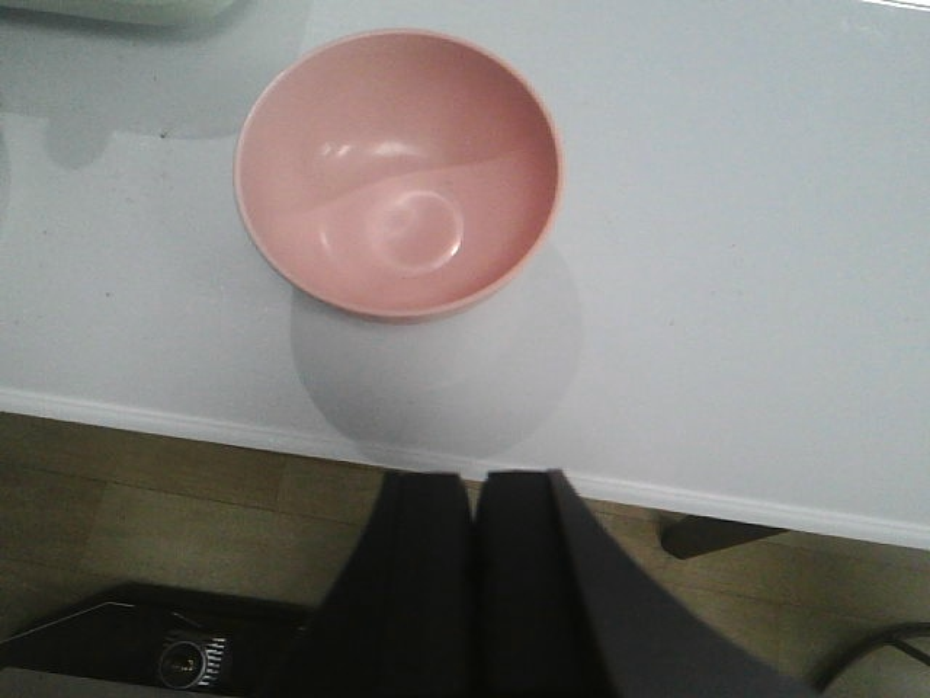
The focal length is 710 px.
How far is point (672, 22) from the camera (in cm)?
40.2
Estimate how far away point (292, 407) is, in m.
0.32
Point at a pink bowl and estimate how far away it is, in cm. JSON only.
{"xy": [398, 167], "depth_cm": 35.6}
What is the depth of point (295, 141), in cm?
32.9
